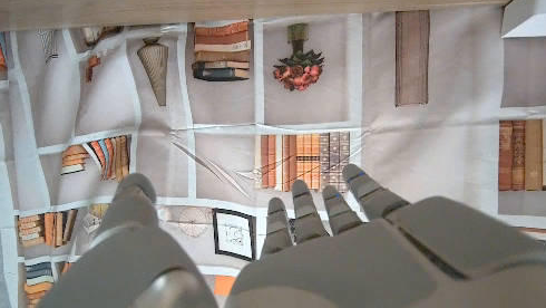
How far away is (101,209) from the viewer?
23.78 inches

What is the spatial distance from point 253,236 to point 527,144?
493 mm

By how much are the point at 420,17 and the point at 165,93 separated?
20.65 inches

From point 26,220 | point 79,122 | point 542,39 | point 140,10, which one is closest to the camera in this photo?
point 542,39

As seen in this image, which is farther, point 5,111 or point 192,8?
point 5,111

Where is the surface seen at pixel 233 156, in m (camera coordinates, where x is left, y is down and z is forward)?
(0.085, 0.007, 0.531)

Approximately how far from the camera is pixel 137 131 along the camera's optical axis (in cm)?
60.6

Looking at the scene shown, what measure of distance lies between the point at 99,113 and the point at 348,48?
0.607m

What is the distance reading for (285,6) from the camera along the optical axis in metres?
0.464

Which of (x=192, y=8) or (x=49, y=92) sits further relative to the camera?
(x=49, y=92)

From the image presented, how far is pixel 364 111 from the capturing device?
46.4 centimetres

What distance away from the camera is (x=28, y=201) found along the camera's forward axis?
28.34 inches

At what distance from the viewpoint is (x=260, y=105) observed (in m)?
0.518

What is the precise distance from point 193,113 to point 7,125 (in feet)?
2.094

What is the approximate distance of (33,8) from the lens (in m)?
0.545

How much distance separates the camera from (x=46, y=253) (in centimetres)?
71.9

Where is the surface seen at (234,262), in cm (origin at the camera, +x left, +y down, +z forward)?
(8.7, 22.6, 54.1)

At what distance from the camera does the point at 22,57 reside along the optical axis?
0.712 meters

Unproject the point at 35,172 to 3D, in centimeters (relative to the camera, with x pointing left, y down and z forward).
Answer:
(68.6, 5.1, 70.6)

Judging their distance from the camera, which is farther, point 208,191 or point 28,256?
point 28,256

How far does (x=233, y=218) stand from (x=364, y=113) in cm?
33.2

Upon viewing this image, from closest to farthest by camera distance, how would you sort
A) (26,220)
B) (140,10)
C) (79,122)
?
1. (140,10)
2. (79,122)
3. (26,220)

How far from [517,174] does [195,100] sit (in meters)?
0.597
